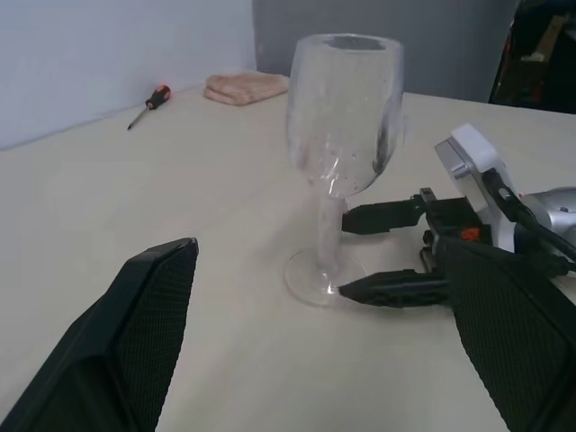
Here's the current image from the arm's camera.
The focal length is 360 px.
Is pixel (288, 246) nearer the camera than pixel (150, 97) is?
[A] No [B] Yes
B
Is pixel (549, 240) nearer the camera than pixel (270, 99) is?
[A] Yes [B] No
A
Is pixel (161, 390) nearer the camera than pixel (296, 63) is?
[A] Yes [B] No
A
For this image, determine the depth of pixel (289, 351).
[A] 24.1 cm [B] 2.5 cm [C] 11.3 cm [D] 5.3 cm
A
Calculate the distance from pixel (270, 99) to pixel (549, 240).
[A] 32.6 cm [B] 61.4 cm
B
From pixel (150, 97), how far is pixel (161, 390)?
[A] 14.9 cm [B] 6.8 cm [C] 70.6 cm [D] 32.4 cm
C
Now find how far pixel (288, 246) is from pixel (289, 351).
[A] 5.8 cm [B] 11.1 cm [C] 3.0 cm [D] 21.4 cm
B
